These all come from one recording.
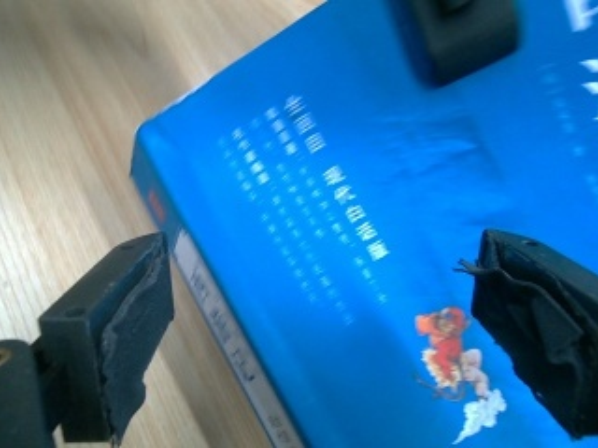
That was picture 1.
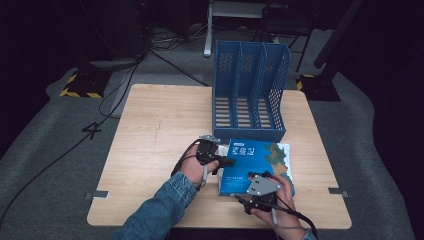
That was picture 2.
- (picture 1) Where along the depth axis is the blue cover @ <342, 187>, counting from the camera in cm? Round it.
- 12 cm
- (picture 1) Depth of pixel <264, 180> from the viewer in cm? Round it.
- 12 cm
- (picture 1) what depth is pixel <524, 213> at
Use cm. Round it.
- 12 cm
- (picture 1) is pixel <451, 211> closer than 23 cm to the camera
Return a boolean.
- True
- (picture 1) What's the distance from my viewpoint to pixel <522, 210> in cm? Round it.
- 12 cm
